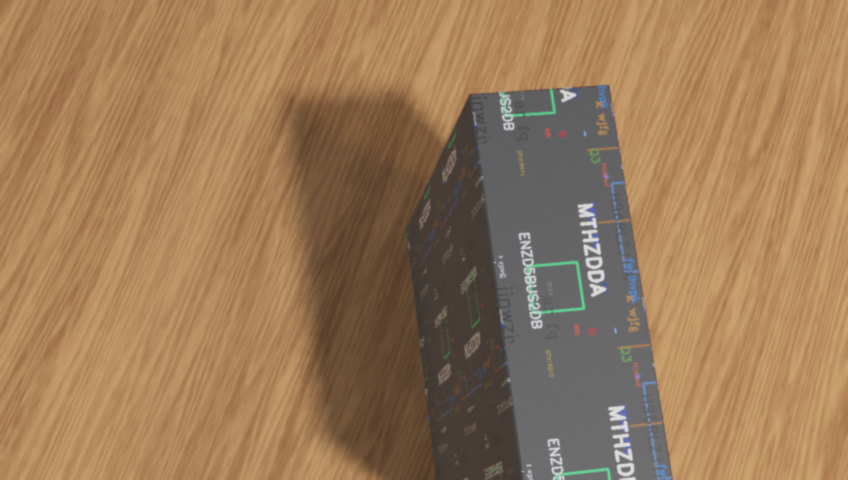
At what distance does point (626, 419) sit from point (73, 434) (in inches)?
12.61

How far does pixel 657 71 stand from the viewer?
802 millimetres

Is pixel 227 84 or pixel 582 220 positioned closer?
pixel 582 220

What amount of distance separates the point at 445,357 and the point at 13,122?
0.28 m

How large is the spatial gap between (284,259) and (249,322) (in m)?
0.04

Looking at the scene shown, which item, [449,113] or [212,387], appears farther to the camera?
[449,113]

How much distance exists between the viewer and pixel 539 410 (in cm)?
52.0

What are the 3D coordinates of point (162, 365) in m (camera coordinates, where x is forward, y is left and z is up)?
(0.719, 0.140, -0.067)

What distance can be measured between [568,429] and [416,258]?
0.22 m

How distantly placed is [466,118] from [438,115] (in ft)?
0.71

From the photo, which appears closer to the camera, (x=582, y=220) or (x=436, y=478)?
(x=582, y=220)

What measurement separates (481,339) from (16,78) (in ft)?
1.10

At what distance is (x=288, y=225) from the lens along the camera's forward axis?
2.453ft

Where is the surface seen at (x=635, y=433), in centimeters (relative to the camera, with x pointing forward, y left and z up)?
(52.3, -8.2, -7.5)

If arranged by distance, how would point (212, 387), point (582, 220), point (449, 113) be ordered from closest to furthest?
point (582, 220), point (212, 387), point (449, 113)

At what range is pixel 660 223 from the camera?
0.78 meters

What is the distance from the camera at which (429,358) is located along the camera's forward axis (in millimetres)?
710

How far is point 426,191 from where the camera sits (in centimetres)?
67.5

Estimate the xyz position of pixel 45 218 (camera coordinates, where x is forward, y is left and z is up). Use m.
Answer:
(0.730, 0.206, 0.012)

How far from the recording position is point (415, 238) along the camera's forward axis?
724mm

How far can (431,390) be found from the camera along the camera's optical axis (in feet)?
2.34

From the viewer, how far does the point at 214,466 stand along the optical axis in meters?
0.71

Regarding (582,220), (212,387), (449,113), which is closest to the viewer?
(582,220)
